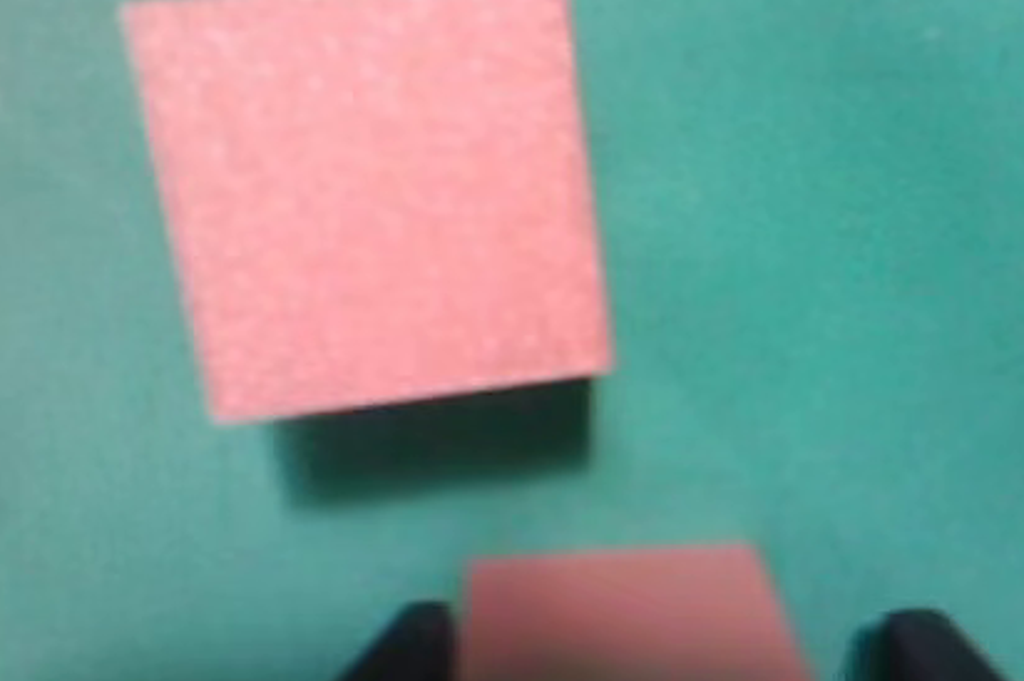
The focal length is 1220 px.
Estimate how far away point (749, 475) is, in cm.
12.7
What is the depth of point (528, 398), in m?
0.122
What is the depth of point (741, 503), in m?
0.128
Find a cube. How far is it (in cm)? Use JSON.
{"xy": [369, 152], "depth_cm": 8.6}
